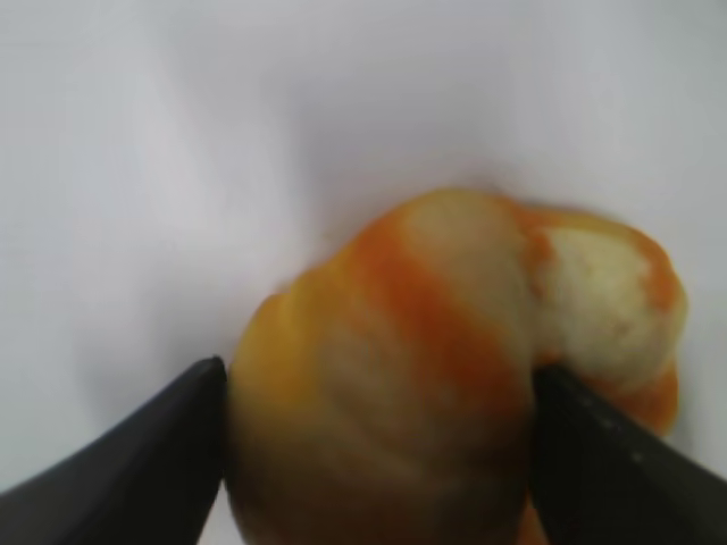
Which one is closer up, the spot at pixel x=592, y=148 or the spot at pixel x=428, y=286?
the spot at pixel x=428, y=286
If I'm looking through this camera, how far away is the croissant seen at x=432, y=285?
about 101 millimeters
I need to know which of the spot at pixel x=671, y=73 and the spot at pixel x=382, y=419 is farther from the camera.
the spot at pixel x=671, y=73
What's the depth to the spot at pixel x=9, y=175?
about 116 millimeters
I'd like the distance from the camera to the spot at pixel x=575, y=464.
about 95 millimeters
The spot at pixel x=13, y=61: less than 70 millimeters from camera?
nope
